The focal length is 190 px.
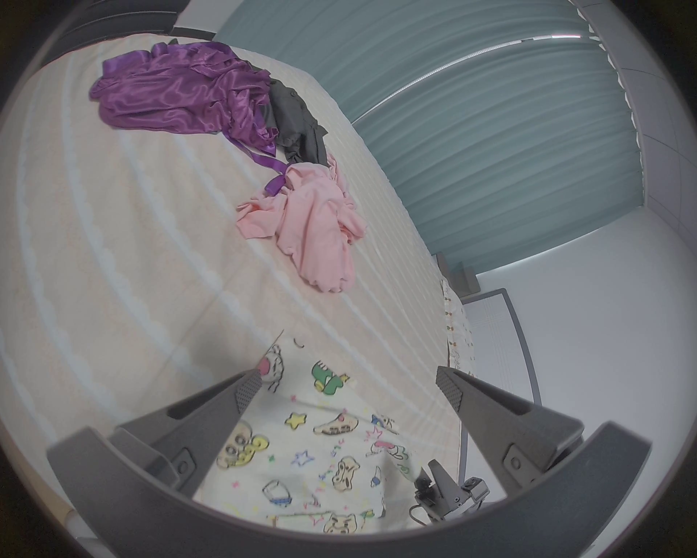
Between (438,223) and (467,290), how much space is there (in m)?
0.625

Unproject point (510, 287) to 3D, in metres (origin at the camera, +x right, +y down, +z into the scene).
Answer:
(1.342, 0.067, 1.246)

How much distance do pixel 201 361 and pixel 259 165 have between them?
1.013ft

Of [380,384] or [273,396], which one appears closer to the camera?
[273,396]

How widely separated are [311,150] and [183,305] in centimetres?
35.6

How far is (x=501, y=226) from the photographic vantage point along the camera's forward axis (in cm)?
124.8

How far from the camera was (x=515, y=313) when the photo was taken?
3.545ft

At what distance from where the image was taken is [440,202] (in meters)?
1.313

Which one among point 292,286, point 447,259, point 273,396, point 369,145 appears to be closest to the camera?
point 273,396

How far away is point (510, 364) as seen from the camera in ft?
2.847

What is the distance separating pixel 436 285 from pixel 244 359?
3.550 ft

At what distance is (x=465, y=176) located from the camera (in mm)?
1121

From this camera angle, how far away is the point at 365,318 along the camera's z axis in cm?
37.7

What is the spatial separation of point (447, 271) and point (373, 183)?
46.46 inches

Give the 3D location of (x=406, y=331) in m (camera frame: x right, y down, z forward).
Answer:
(0.170, 0.151, 0.518)

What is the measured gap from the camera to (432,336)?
70.9 cm

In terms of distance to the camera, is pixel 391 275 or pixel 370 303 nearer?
pixel 370 303

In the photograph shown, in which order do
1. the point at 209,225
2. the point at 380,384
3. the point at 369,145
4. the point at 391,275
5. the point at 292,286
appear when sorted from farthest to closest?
the point at 369,145 > the point at 391,275 > the point at 380,384 > the point at 292,286 > the point at 209,225

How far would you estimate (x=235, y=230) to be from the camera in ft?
0.712

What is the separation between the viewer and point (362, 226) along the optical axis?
0.321m

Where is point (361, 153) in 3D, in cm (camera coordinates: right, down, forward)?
(6.6, -60.8, 80.7)

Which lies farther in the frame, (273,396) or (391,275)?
(391,275)

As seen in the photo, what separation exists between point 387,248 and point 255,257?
0.464 m
